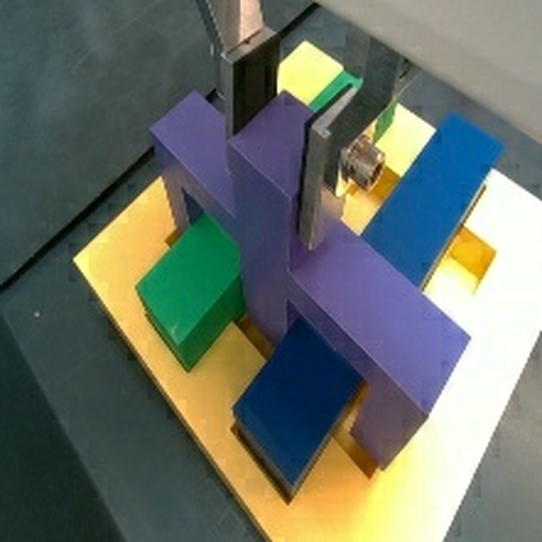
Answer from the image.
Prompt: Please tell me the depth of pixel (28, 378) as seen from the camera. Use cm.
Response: 25.6 cm from the camera.

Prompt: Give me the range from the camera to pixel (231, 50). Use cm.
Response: Pixel (231, 50) sits about 12.7 cm away.

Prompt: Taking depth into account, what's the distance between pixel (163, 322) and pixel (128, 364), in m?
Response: Roughly 0.094 m in a straight line.

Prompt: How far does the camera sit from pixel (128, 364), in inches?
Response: It's roughly 10.5 in from the lens.

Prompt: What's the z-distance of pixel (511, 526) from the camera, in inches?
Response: About 8.9 in from the camera.

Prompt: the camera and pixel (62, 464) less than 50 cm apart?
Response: Yes.

